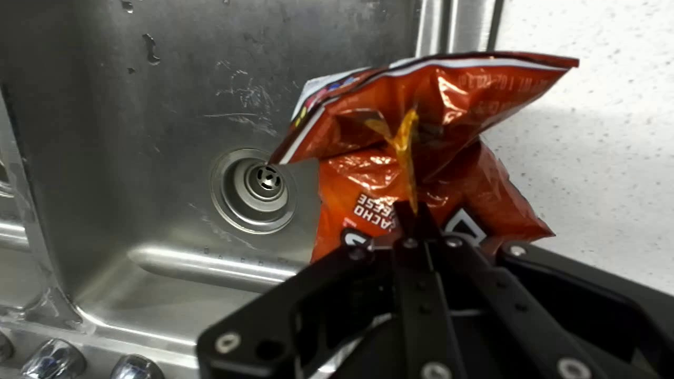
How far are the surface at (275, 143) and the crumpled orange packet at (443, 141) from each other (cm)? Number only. 33.1
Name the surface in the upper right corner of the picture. A white speckled countertop
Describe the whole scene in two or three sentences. A black gripper reaches in from the bottom of the view and holds a shiny, crumpled red-orange snack bag. Behind the bag is a stainless steel sink with water drops and scratches on its surface. A pale speckled countertop runs along the right side.
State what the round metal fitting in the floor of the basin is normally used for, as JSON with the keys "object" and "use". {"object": "sink drain", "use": "letting water flow out of the sink"}
